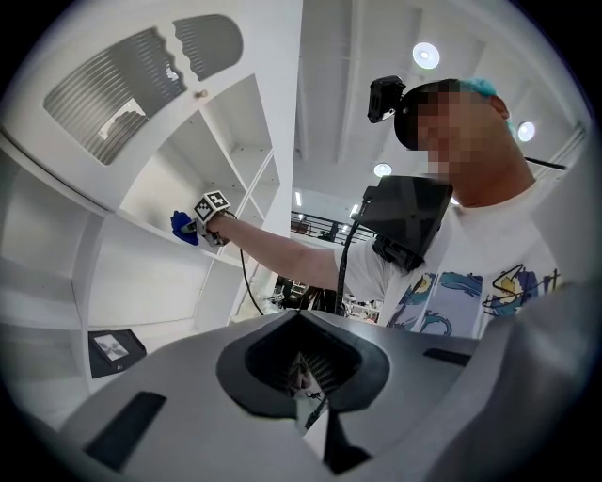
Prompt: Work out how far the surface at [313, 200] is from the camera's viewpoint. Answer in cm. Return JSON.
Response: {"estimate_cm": 584.5}

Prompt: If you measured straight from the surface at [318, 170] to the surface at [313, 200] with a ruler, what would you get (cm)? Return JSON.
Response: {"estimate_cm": 125.3}

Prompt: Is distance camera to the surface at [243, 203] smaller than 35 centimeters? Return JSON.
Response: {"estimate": false}

